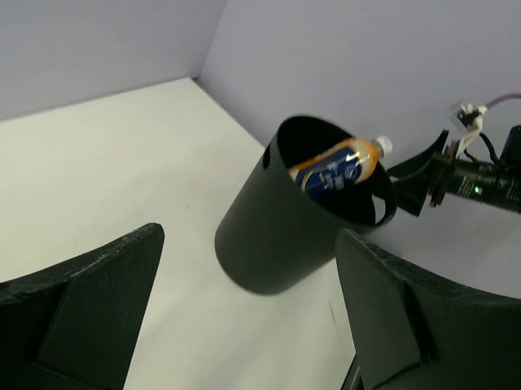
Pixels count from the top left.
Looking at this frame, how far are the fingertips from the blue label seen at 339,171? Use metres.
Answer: Around 0.320 metres.
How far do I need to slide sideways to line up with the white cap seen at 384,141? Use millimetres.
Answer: 190 millimetres to the right.
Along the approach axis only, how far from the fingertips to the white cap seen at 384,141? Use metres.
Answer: Around 0.289 metres.
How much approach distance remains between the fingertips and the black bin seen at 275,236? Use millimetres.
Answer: Around 153 millimetres.
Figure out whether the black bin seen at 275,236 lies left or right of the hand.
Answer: Right.
